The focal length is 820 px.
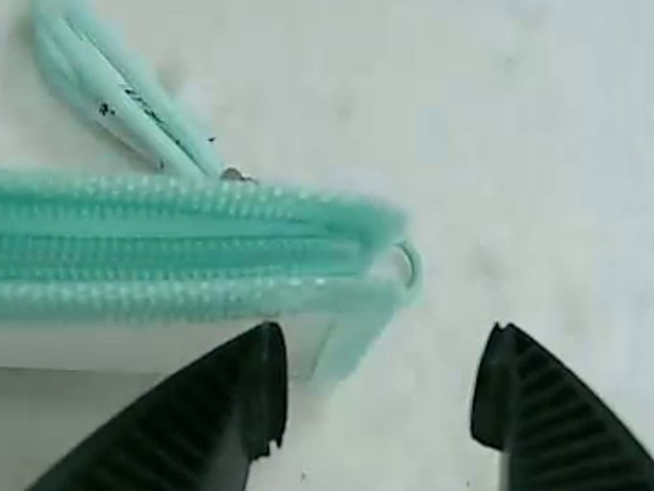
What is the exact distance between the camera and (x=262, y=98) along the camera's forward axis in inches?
10.39

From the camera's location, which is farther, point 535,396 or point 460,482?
point 460,482

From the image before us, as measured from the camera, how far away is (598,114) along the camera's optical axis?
27.3 centimetres

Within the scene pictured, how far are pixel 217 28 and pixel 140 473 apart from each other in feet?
0.657

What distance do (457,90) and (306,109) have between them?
0.165ft

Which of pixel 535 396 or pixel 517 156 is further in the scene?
pixel 517 156

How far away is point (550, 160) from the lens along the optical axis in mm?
262

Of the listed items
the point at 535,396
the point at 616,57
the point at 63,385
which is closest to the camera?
the point at 535,396

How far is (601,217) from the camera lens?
0.254 meters

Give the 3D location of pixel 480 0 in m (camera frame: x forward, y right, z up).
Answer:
(0.291, 0.054, 0.086)

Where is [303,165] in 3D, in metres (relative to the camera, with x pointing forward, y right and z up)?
(0.252, -0.007, 0.024)

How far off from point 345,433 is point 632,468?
0.125m

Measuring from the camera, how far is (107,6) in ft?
0.909

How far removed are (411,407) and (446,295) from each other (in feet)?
0.114

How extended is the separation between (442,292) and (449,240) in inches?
0.66

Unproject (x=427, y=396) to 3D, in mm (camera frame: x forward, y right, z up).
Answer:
(222, 27, -41)

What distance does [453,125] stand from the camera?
0.264 m

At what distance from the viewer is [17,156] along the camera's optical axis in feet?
0.808

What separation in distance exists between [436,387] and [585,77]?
0.125m

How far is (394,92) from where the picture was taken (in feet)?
0.880

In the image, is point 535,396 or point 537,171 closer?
point 535,396

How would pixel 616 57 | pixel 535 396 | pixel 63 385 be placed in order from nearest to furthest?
1. pixel 535 396
2. pixel 63 385
3. pixel 616 57

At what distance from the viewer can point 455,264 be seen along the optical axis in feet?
0.789
